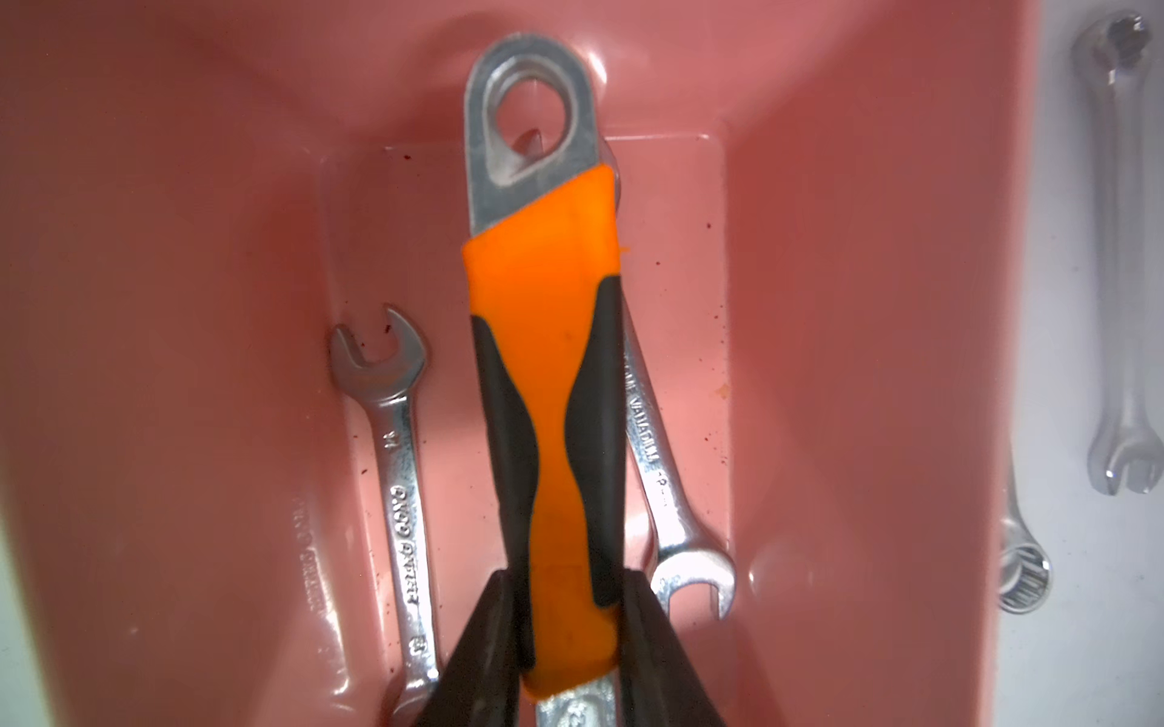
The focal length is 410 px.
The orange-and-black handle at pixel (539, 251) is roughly 3.0 centimetres across.
